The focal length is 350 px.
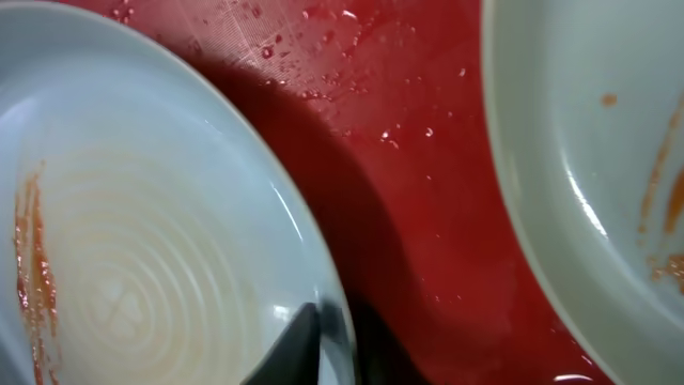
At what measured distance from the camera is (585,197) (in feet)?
0.233

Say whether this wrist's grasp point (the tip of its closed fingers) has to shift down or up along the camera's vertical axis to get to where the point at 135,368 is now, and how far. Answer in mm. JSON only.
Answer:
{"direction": "down", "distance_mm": 27}

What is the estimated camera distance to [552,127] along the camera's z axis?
7.1cm

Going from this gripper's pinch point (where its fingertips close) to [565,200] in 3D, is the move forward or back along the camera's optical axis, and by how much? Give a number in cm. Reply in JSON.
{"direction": "back", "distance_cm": 2.2}

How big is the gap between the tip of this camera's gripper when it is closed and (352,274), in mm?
13

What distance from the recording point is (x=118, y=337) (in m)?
0.120

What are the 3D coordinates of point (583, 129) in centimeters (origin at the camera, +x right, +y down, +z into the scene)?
(4.9, -1.2, 6.9)

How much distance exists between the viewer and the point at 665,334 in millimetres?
71

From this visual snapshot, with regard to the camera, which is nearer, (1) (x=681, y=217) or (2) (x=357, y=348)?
(1) (x=681, y=217)

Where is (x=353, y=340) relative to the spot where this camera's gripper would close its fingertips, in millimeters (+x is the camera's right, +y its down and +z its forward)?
(4, 2, -11)

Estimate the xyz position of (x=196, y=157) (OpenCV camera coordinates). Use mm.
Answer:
(-40, -9, 96)

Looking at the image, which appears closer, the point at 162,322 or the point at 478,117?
the point at 478,117

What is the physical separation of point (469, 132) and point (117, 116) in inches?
3.86

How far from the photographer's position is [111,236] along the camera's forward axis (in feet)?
0.367

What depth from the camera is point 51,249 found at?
0.121 m

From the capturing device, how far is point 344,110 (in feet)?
0.288

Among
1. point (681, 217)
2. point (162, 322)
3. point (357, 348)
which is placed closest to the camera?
point (681, 217)

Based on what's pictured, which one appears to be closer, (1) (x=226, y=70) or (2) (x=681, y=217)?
(2) (x=681, y=217)

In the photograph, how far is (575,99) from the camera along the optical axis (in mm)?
69

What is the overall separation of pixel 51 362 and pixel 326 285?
12.7 centimetres

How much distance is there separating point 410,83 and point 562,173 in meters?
0.038

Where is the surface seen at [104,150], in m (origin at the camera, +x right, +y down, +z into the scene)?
(-0.072, -0.012, 0.105)

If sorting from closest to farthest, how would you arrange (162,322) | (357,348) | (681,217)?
(681,217) → (357,348) → (162,322)

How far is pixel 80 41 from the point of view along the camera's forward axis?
9.4cm

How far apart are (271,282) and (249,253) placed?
1.0 centimetres

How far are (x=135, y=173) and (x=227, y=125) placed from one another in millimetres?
36

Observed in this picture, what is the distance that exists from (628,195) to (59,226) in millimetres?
162
